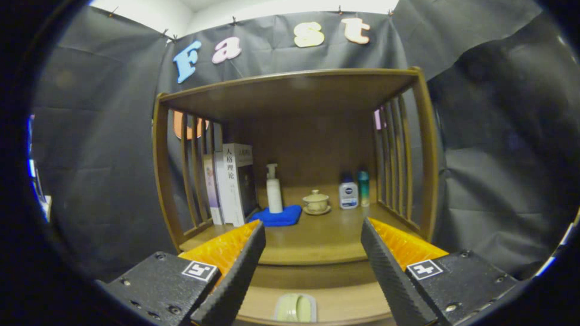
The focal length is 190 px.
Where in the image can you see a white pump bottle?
[273,189]

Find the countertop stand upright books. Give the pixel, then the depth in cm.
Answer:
(234, 183), 50.2 cm

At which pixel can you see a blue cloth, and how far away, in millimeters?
(279,216), 538 millimeters

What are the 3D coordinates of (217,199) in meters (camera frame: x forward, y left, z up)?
(0.518, 0.209, -0.122)

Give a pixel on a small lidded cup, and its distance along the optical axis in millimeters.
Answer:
(316, 201), 564 millimeters

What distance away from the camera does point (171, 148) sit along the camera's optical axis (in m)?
1.05

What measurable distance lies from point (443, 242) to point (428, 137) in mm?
905

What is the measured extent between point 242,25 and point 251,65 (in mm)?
503

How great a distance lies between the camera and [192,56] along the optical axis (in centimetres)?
103.5

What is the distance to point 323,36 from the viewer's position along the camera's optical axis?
93.8 cm

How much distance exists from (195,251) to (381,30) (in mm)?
1446

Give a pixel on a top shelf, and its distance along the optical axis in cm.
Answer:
(292, 86), 34.2 cm

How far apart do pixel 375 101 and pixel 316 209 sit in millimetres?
400

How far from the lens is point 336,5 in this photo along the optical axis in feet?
3.04

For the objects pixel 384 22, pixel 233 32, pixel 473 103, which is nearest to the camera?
pixel 473 103

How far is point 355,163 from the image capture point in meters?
0.61

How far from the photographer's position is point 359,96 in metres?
0.41

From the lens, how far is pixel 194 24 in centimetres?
109.9

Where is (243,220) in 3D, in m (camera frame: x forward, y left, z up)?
(0.507, 0.134, -0.187)

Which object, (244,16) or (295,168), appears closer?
(295,168)

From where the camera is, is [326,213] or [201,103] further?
[326,213]

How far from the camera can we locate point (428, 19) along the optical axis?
46.8 cm
